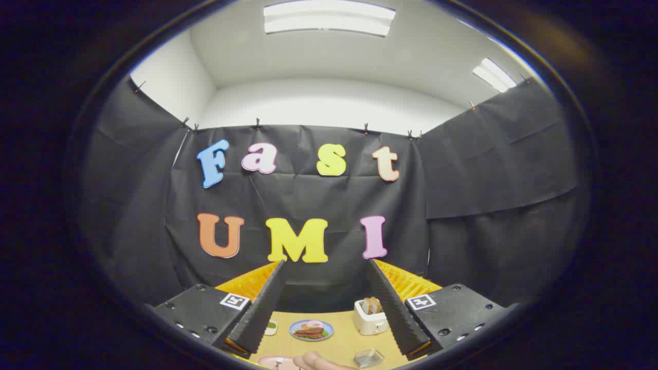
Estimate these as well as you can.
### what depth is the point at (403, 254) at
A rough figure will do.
95 cm

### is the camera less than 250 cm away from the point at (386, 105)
yes

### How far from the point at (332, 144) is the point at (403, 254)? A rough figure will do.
100 cm

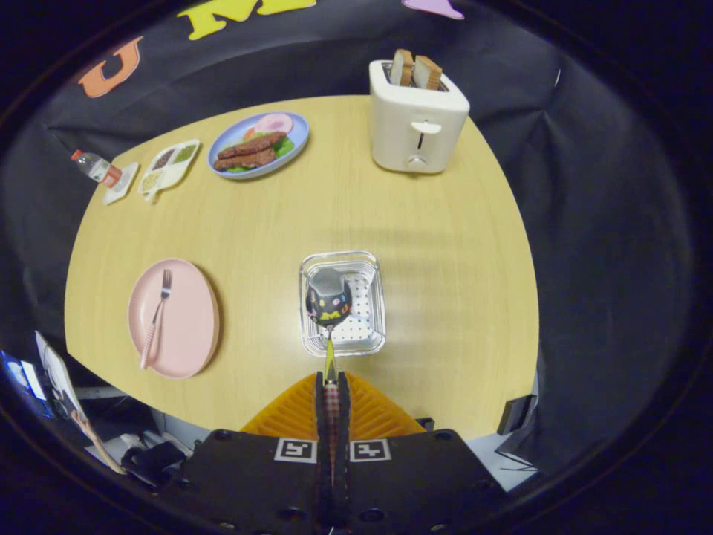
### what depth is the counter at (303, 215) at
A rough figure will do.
35 cm

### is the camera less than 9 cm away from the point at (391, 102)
no

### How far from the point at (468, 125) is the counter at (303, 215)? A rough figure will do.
43 cm

